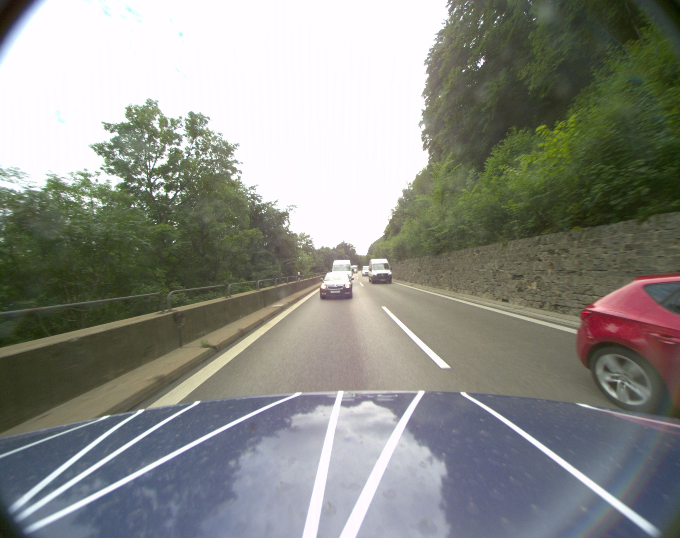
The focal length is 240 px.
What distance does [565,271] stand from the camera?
6.86 metres

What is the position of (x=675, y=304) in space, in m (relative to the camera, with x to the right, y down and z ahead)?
(3.86, 0.38, 2.76)

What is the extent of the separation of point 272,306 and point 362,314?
167 inches

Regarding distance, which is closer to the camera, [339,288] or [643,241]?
[643,241]

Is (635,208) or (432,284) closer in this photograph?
(635,208)

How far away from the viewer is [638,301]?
7.94 ft

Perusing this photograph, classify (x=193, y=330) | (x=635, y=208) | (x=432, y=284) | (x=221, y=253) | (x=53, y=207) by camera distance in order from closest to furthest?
(x=193, y=330)
(x=635, y=208)
(x=53, y=207)
(x=432, y=284)
(x=221, y=253)

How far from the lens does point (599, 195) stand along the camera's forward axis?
5779mm

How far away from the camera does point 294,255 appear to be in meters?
40.0

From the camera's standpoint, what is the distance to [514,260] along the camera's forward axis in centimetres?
913

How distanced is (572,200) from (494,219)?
3.54 meters

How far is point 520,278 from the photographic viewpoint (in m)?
8.55

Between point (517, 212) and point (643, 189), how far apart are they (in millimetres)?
4194

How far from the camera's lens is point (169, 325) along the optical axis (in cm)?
449

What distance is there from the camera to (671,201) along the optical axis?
5157 mm

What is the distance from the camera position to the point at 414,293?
15206mm

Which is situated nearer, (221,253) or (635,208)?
(635,208)

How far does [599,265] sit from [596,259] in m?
0.17

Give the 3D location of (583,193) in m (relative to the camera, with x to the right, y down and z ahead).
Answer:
(6.84, -2.19, 6.74)

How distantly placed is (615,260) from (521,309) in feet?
13.7

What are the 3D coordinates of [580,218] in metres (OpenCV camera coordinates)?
(6.90, -1.54, 6.88)

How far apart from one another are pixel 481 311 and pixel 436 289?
750 cm

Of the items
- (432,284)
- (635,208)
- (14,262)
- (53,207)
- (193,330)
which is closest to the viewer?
(193,330)
